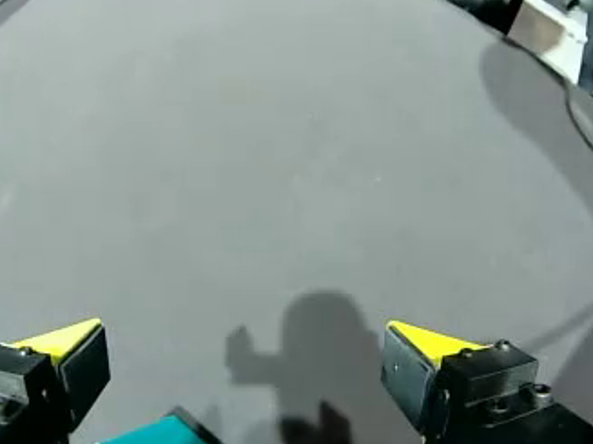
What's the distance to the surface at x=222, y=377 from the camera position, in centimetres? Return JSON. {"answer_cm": 31.5}
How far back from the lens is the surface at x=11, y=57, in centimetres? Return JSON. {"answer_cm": 45.5}
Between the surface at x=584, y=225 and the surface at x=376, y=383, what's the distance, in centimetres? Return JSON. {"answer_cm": 29.9}
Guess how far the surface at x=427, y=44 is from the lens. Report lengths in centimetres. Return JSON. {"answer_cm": 43.8}
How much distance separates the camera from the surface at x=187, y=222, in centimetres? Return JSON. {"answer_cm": 36.4}
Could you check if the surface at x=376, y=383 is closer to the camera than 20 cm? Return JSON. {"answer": false}
